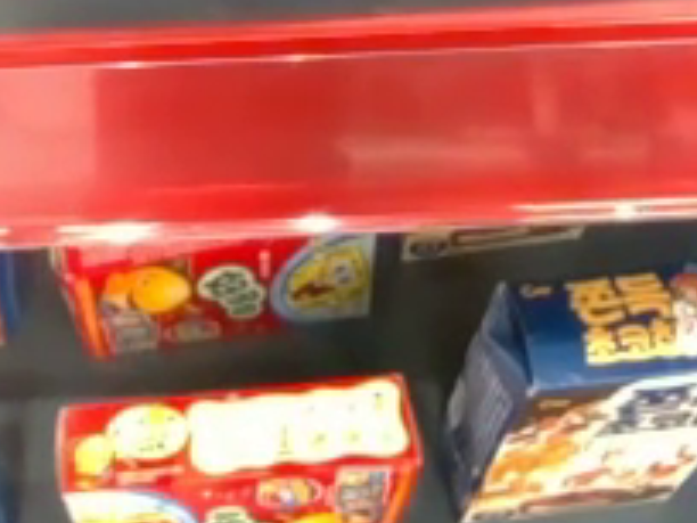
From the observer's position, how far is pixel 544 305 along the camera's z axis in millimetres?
430

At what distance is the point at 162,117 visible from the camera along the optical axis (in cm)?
19.3

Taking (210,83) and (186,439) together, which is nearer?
(210,83)

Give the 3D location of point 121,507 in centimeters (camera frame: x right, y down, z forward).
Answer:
(-9.4, 10.1, 46.1)

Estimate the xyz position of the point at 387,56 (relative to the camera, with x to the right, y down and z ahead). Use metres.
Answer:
(0.006, -0.035, 0.191)

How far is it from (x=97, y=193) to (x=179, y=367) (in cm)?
35.5

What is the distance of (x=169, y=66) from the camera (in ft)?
0.610

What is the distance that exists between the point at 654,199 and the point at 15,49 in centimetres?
11.9

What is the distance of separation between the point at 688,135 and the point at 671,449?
0.303 metres

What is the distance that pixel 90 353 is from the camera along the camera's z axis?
0.544 metres

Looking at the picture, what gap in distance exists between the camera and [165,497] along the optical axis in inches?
18.09

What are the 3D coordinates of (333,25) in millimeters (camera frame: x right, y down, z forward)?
(-3, -41, 190)

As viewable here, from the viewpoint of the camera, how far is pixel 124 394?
53.8cm

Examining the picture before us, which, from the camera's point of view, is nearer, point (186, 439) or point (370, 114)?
point (370, 114)

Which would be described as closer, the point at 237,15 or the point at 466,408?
the point at 237,15

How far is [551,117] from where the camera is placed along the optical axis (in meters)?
0.203

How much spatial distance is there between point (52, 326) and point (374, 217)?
0.374 m

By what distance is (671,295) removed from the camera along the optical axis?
0.436 metres

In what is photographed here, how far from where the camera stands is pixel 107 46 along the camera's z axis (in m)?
0.184

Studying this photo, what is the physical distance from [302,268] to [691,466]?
187 millimetres

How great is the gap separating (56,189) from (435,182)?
0.227 ft
